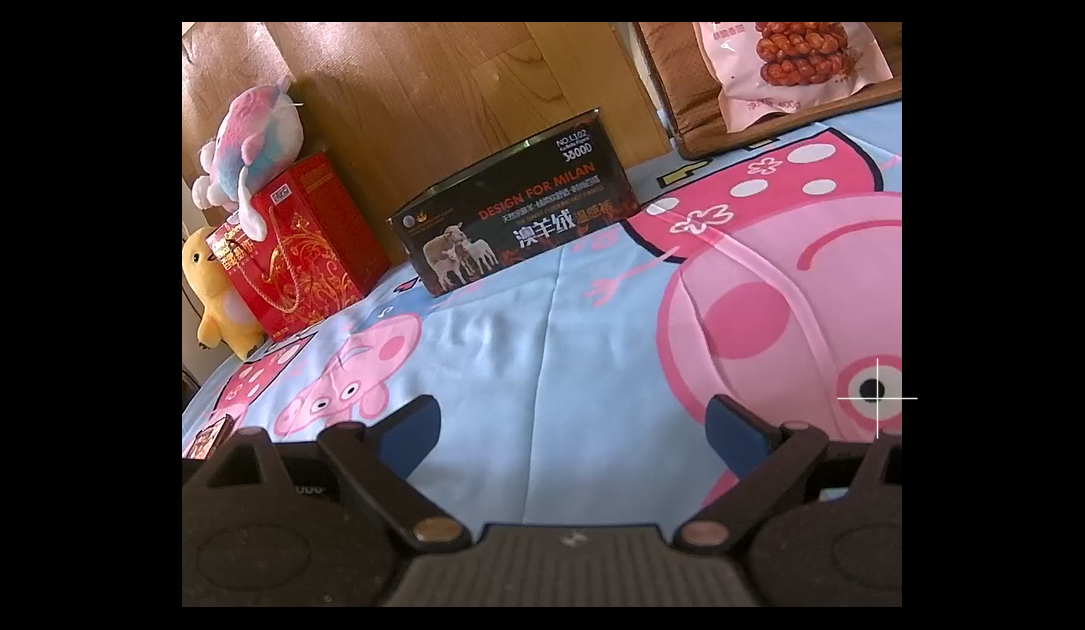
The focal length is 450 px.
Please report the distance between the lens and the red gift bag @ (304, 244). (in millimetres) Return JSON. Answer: {"estimate_mm": 511}
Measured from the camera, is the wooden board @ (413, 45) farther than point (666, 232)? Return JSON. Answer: {"estimate": true}
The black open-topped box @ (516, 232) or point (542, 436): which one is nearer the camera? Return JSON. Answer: {"estimate": "point (542, 436)"}
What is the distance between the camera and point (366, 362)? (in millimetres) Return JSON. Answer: {"estimate_mm": 351}
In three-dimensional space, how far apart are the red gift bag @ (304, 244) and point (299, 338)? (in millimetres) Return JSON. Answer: {"estimate_mm": 123}
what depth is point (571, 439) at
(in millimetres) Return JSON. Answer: {"estimate_mm": 179}
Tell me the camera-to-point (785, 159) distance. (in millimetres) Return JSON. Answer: {"estimate_mm": 296}
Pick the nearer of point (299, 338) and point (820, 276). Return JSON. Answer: {"estimate": "point (820, 276)"}
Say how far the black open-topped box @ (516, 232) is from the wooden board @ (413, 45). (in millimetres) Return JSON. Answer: {"estimate_mm": 312}
